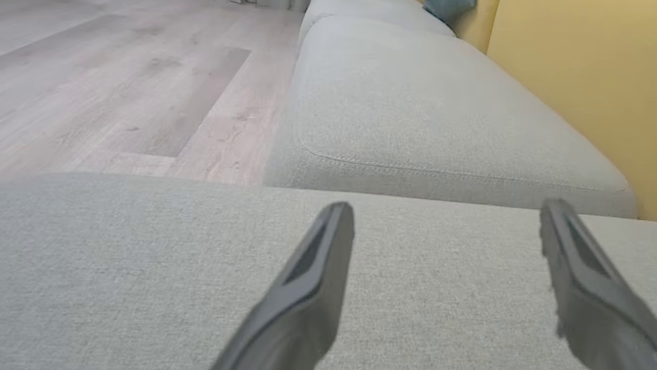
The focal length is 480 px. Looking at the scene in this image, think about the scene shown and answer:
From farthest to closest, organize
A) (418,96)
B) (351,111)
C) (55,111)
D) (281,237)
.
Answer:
(55,111) > (418,96) > (351,111) > (281,237)

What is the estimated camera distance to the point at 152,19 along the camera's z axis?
2.714 m

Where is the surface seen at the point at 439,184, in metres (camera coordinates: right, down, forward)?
(0.149, -0.001, 0.636)

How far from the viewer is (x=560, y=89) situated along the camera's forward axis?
3.372 ft

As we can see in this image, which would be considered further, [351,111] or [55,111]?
[55,111]

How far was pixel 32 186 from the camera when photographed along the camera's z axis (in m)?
0.457

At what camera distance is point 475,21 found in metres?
1.720

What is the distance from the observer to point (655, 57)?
28.07 inches

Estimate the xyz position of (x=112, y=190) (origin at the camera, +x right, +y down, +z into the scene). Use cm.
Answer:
(-17.8, 0.5, 45.5)

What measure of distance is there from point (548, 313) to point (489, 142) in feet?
1.361

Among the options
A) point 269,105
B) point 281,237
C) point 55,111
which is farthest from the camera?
point 269,105

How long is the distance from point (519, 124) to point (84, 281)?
653 millimetres

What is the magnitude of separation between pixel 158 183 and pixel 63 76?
150.2 centimetres

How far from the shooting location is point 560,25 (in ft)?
3.516

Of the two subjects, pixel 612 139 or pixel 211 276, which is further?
pixel 612 139

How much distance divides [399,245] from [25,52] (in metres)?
1.963

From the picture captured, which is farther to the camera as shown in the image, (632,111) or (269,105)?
(269,105)

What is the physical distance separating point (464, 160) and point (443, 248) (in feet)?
0.966

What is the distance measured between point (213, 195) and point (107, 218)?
0.085 m

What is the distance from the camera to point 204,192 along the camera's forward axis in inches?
18.31

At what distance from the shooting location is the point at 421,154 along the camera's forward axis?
65.2 cm

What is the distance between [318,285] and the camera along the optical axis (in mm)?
83

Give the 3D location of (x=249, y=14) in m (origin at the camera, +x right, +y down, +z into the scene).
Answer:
(-0.486, -1.090, 3.219)
